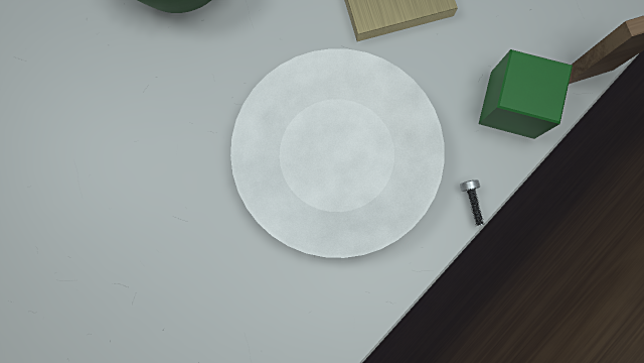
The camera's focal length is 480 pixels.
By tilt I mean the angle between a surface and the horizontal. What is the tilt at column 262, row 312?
0°

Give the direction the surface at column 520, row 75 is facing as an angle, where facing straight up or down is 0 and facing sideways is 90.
0°

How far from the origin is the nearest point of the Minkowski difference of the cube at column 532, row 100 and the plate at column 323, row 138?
3.7 centimetres

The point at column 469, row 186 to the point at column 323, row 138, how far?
12.4 centimetres

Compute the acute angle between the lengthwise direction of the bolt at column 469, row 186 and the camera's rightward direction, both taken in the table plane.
78°

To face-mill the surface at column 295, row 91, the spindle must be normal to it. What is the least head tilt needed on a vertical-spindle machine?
29°

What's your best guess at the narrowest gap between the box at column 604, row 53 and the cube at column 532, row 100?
1.7 centimetres

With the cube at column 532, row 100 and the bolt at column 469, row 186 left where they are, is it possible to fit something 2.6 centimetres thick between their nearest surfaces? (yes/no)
Yes

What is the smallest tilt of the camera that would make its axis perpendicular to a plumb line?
81°

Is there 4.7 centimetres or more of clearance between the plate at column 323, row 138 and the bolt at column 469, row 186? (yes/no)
No

